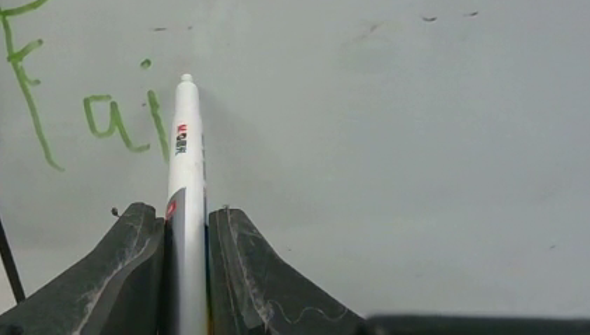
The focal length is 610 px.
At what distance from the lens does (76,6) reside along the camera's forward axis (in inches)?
7.60

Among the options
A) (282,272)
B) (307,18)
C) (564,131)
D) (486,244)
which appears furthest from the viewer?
(486,244)

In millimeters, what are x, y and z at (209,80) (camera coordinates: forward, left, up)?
(212, 30, 31)

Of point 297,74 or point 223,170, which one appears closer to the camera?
point 297,74

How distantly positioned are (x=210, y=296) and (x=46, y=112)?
13.7cm

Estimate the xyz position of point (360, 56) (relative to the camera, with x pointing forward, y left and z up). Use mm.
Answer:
(207, -21, 37)

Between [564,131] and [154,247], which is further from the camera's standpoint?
[564,131]

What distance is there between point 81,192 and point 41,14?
80mm

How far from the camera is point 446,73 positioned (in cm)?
21.2

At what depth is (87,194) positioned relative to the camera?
24.6cm

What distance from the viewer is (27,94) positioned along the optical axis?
0.704 feet

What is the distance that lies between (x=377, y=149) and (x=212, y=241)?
117mm

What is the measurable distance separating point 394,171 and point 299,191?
0.121 feet

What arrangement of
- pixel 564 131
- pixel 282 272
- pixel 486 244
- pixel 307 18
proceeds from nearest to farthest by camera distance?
pixel 282 272, pixel 307 18, pixel 564 131, pixel 486 244

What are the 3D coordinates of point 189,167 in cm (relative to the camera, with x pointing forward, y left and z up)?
(16.4, 2.9, 0.0)

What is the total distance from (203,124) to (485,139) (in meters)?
0.101

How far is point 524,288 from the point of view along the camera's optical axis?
0.275 meters

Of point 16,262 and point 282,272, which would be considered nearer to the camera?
point 282,272

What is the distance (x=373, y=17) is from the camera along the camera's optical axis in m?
0.199

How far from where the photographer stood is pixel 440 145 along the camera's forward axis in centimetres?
23.0

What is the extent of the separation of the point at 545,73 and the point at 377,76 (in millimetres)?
54

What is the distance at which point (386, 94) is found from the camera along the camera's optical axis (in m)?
0.217

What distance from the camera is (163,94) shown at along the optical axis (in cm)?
21.5
